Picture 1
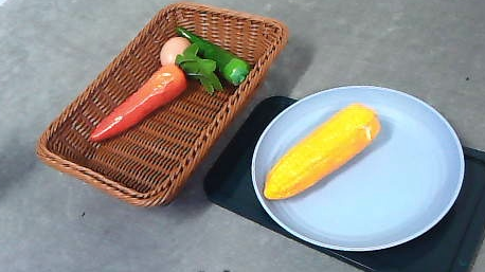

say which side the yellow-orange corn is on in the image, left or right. Right
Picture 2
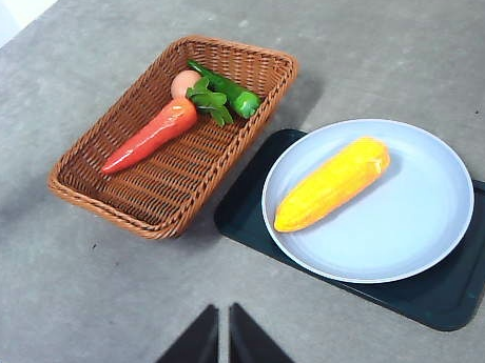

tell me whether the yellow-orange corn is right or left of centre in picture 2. Right
